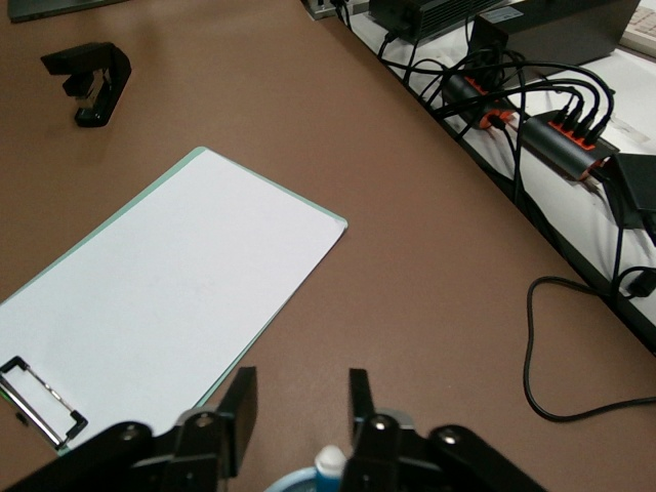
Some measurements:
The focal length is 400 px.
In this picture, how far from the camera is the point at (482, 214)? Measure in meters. Looks like 0.421 meters.
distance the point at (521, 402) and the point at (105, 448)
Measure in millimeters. Looks like 306 millimeters.
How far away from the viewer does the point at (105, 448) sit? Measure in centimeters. 10.3 centimeters or so.
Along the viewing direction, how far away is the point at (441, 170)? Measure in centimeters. 45.9 centimeters.
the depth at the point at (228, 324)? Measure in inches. The depth is 13.9 inches.
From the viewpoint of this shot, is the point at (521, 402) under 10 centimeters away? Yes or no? no
